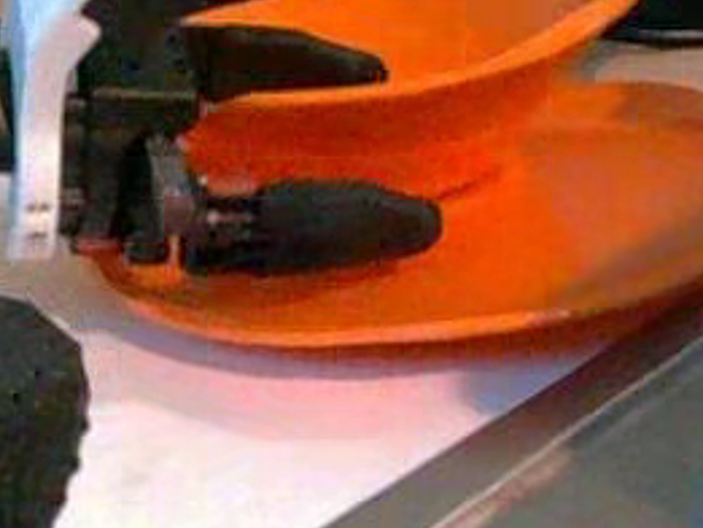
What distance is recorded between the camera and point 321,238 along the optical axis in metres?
0.289

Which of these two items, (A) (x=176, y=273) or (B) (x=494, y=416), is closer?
(B) (x=494, y=416)

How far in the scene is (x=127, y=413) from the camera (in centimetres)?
28.4

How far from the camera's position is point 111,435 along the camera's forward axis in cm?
27.6

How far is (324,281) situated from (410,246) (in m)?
0.027

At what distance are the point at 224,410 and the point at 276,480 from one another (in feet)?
0.121

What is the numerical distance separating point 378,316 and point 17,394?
7.63 inches

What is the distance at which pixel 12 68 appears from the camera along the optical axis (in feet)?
0.882

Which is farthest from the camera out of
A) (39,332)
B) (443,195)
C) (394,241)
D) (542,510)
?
(443,195)

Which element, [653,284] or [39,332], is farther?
[653,284]

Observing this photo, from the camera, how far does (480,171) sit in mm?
351

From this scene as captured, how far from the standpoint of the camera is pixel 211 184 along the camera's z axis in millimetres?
283

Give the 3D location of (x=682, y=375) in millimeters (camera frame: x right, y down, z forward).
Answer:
(80, 27, 258)

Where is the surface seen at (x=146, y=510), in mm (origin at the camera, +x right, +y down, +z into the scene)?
(-46, 56, 244)

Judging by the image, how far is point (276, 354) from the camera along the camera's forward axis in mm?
300

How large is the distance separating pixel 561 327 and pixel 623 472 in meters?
0.064

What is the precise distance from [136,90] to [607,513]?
5.88 inches

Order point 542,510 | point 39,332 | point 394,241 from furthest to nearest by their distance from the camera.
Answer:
point 394,241 → point 542,510 → point 39,332

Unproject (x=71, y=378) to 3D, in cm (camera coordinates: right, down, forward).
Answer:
(-2.5, 1.0, 9.6)

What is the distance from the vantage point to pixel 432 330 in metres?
0.256

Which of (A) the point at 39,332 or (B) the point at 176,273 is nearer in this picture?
(A) the point at 39,332

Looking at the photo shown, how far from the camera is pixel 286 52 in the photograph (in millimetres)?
313

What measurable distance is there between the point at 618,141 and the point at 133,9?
0.207 m
